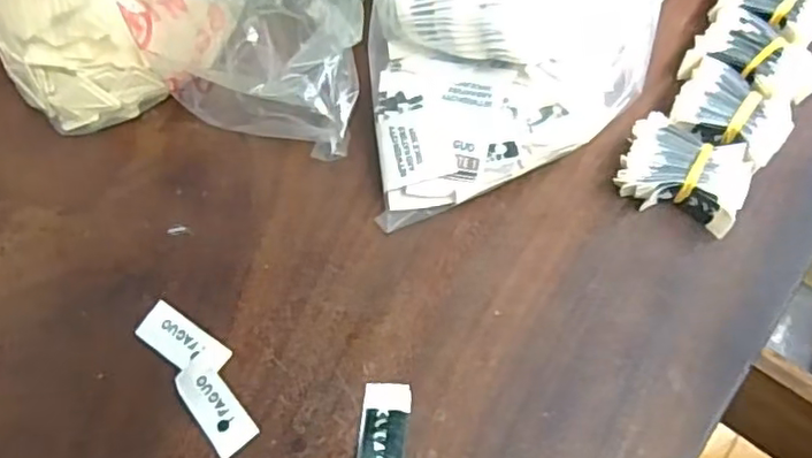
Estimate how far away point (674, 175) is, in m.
0.326
